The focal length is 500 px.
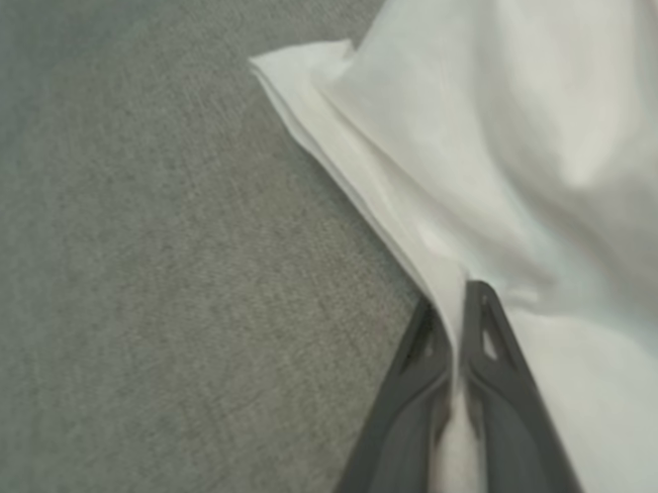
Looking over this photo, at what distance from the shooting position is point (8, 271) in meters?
0.133

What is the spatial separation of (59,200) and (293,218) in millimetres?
62

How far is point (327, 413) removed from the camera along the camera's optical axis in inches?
3.63

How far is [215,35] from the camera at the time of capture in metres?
0.141

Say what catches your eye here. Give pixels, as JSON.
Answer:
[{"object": "garment", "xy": [601, 197]}]

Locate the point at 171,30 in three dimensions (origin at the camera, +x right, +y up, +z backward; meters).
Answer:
(-0.042, 0.058, -0.147)

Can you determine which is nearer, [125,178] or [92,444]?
[92,444]

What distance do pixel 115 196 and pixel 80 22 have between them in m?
0.064

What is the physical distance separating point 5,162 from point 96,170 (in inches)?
1.24

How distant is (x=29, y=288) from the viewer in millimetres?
128

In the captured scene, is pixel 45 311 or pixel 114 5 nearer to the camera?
pixel 45 311

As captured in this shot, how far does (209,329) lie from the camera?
0.107 meters

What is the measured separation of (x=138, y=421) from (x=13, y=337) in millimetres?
41

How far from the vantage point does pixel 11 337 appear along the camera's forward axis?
0.124 meters

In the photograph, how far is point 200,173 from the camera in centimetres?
12.4

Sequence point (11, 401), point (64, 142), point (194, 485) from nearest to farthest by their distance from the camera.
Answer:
point (194, 485) < point (11, 401) < point (64, 142)

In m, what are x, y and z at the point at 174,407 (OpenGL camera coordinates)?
(-0.029, -0.031, -0.102)

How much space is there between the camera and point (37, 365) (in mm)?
118
